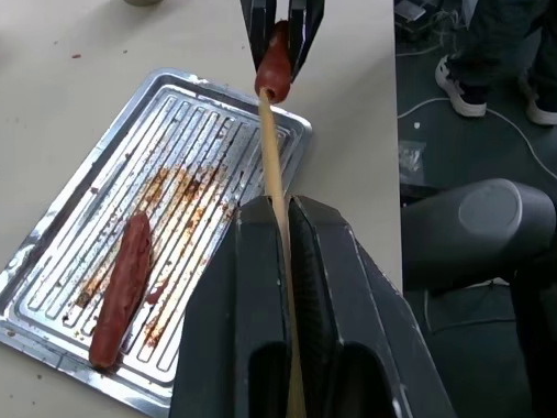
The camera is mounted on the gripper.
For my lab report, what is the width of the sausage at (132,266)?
2.1 cm
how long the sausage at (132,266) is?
9.3 cm
